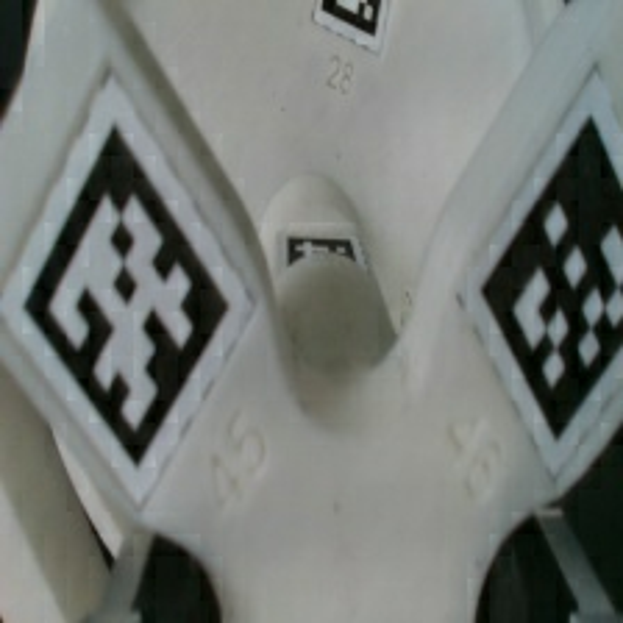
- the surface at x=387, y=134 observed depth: 14 cm
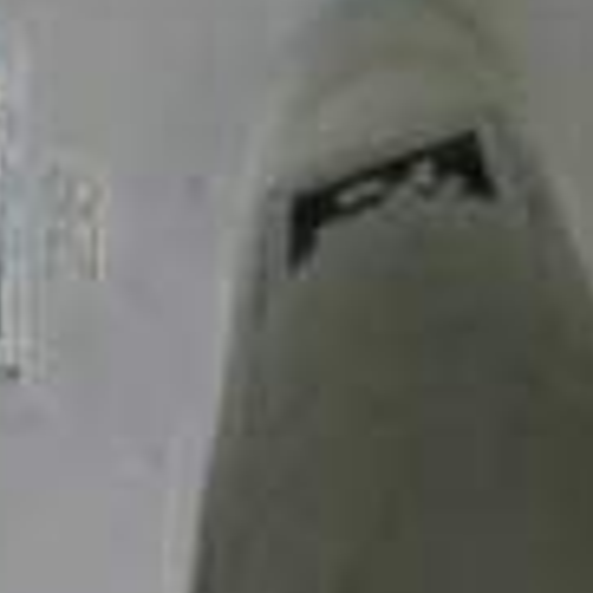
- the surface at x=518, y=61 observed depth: 14 cm
